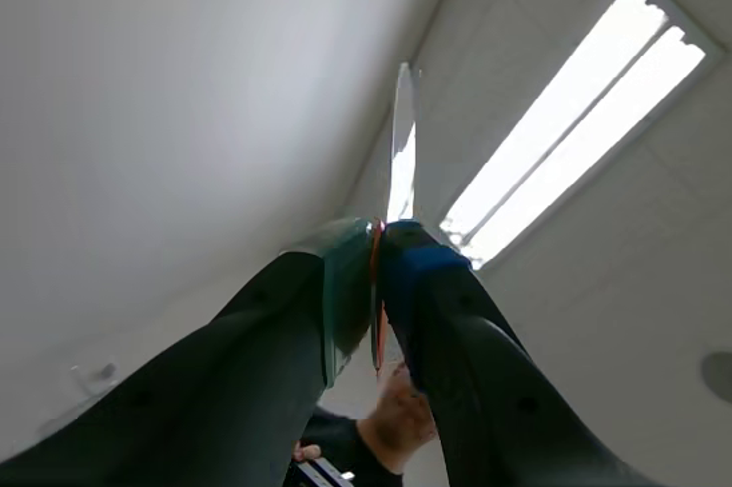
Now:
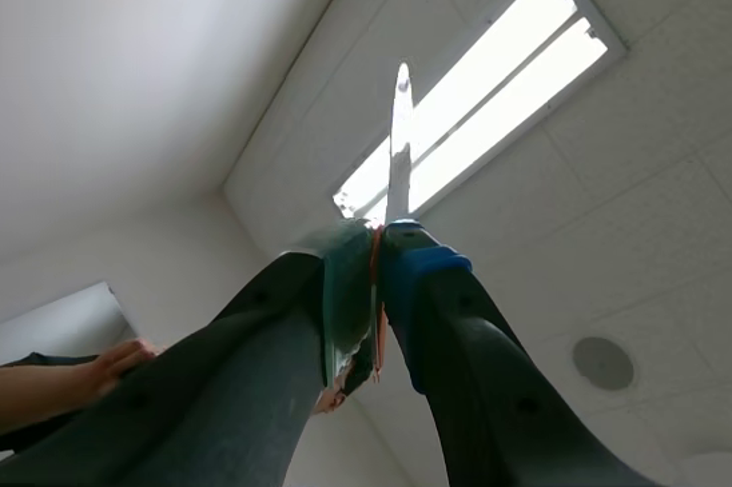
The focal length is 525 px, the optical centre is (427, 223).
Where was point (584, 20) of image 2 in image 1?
[676, 29]
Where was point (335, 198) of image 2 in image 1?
[442, 225]
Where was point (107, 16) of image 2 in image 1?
[234, 92]
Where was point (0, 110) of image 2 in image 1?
[158, 180]
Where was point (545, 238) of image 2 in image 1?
[657, 251]
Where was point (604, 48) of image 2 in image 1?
[702, 54]
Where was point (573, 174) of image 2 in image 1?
[681, 184]
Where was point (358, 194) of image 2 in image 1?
[463, 219]
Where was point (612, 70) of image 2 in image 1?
[712, 74]
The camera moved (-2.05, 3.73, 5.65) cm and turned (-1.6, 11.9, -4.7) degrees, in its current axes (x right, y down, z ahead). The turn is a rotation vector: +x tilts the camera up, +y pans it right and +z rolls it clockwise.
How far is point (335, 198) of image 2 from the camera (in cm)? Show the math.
Same point in image 1: (442, 225)
Lens distortion: small
With the camera's turn undone = (442, 225) rotated by (1.6, -11.9, 4.7) degrees = (332, 207)
Parallax in y = 207 - 198 = 9 px, too small to triangulate
Estimated depth: about 211.3 cm
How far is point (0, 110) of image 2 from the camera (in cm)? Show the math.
Same point in image 1: (158, 180)
Lens distortion: too large to triangulate
Estimated depth: about 128.5 cm
